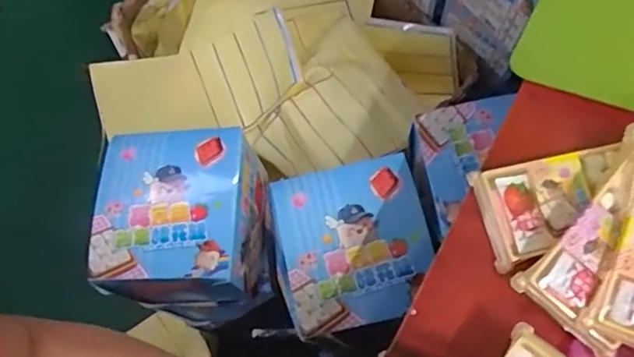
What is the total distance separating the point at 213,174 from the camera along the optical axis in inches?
23.66

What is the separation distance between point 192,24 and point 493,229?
708 millimetres

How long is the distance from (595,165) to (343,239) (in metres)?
0.24

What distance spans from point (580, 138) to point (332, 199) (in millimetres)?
239

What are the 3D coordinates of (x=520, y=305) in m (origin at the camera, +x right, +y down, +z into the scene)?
(0.143, 0.089, 0.412)

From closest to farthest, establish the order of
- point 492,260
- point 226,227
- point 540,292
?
1. point 540,292
2. point 492,260
3. point 226,227

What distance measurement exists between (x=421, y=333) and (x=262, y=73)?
2.326 ft

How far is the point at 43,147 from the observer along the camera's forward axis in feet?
5.15

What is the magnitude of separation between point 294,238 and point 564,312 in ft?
0.90

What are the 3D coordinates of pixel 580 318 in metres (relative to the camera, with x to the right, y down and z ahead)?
(0.168, 0.089, 0.374)

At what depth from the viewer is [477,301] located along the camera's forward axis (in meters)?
0.41

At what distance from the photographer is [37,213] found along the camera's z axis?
1615 mm

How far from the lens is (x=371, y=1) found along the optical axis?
102.8cm

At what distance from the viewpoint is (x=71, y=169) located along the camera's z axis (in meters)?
1.60

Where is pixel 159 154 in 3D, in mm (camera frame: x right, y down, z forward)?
(-166, -25, 616)

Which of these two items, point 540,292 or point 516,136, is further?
point 516,136

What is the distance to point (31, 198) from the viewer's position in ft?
5.27

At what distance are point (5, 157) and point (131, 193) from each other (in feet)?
3.76

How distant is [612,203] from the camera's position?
0.39 metres

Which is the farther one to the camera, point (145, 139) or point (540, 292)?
point (145, 139)

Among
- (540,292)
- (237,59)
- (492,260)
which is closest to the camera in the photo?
(540,292)

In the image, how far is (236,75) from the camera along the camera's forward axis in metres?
1.03

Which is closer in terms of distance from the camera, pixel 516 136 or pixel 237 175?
pixel 516 136
